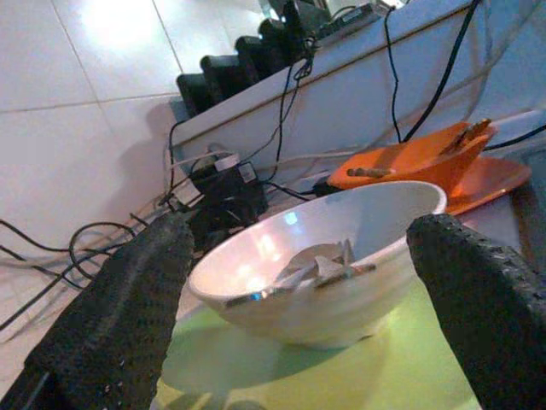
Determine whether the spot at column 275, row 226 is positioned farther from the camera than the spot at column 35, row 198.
No.
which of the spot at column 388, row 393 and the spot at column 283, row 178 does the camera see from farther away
The spot at column 283, row 178.
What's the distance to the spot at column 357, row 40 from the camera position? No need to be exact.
Approximately 0.52 m.
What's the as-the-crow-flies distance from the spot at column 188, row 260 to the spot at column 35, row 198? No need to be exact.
Approximately 0.60 m.
